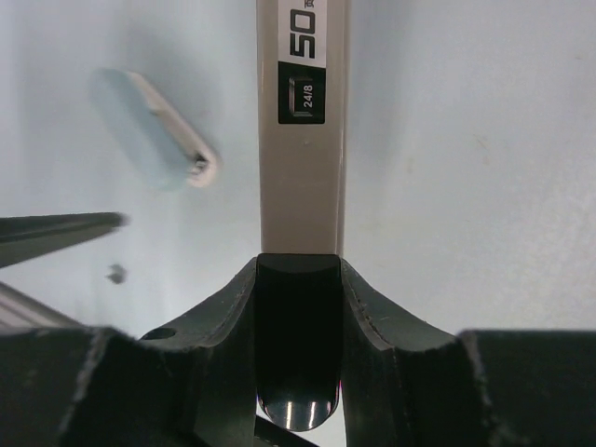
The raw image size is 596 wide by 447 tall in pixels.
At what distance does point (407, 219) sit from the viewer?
0.718ft

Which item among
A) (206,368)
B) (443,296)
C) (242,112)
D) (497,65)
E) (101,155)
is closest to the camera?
(206,368)

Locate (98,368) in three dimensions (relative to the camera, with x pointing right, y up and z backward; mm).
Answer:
(-20, -14, -36)

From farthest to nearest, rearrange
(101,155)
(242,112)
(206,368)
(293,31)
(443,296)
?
(101,155), (242,112), (443,296), (293,31), (206,368)

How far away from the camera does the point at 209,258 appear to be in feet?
0.954

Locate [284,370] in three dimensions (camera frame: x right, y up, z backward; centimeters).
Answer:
(-0.5, -4.4, -11.0)

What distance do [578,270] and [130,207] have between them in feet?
1.057

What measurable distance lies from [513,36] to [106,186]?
1.046 ft

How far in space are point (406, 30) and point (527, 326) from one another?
17.8cm

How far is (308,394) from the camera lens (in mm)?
113

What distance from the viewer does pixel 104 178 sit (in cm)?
32.1

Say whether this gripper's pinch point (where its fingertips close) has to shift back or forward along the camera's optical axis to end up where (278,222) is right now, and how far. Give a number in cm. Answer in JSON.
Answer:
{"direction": "back", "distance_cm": 4.4}

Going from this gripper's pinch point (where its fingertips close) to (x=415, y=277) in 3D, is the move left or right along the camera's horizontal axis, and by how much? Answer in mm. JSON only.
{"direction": "right", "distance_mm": 71}

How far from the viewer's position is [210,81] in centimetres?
25.3

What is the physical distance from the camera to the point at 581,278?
18.8 cm

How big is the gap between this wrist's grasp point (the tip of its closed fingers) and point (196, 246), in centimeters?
16.7

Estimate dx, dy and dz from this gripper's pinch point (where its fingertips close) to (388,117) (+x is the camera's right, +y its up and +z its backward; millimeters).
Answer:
(51, 79, -60)

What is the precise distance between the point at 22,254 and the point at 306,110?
0.115m

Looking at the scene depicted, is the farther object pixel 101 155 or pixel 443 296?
pixel 101 155

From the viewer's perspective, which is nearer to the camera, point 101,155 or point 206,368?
point 206,368

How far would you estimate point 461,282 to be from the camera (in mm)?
214

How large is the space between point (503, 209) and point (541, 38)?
0.084 metres

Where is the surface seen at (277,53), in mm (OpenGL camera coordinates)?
(-7, 45, -95)

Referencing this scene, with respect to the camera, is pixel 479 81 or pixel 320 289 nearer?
pixel 320 289

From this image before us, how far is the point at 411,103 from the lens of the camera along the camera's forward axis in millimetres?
203

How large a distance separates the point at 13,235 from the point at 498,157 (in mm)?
214

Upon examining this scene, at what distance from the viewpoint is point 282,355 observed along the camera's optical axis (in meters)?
0.109
